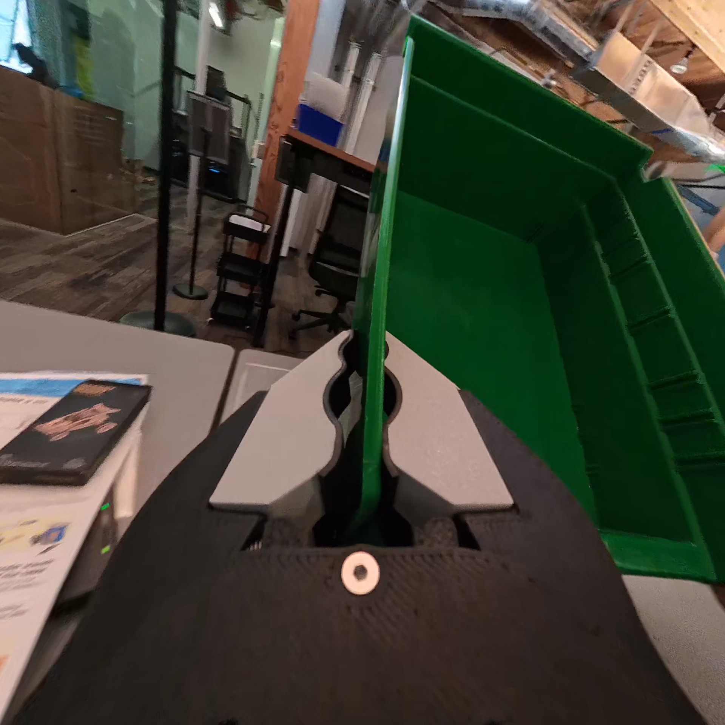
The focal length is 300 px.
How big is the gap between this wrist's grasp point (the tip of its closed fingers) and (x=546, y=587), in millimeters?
118

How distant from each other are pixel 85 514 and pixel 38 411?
22.0 cm

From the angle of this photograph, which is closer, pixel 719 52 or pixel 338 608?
pixel 338 608

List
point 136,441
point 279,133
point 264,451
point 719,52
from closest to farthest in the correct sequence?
point 264,451, point 136,441, point 279,133, point 719,52

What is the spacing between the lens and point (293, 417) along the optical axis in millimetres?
84

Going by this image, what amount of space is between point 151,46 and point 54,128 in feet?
10.068

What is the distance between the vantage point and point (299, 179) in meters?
2.225

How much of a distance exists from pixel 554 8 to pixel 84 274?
4.065m

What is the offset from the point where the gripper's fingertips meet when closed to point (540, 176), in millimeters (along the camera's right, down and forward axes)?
(152, -144, 109)

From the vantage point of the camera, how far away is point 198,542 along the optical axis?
0.057m

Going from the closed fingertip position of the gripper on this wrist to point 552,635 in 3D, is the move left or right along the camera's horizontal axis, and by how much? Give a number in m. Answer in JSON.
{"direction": "right", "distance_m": 0.027}

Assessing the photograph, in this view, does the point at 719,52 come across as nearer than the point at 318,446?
No

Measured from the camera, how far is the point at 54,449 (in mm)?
362

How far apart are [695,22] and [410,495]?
14.629ft

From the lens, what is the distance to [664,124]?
2998 millimetres

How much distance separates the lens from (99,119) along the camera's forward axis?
2586 mm

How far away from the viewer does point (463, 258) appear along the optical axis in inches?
10.52

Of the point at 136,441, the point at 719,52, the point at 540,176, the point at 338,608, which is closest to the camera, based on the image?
the point at 338,608

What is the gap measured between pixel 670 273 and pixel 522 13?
369.7 cm

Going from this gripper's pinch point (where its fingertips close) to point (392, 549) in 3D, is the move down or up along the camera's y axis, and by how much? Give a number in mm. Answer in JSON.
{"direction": "down", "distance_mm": 48}

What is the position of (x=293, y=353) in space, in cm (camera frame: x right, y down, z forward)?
(-48.2, -6.2, 213.9)

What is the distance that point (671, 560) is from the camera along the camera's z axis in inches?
5.80

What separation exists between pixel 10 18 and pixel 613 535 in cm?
645.7

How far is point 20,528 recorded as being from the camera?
0.301 metres

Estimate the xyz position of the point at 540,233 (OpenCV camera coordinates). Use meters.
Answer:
(0.174, -0.126, 0.299)

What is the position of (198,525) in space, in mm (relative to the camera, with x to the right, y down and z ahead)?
(-32, 32, 60)

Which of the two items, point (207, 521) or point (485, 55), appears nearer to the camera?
point (207, 521)
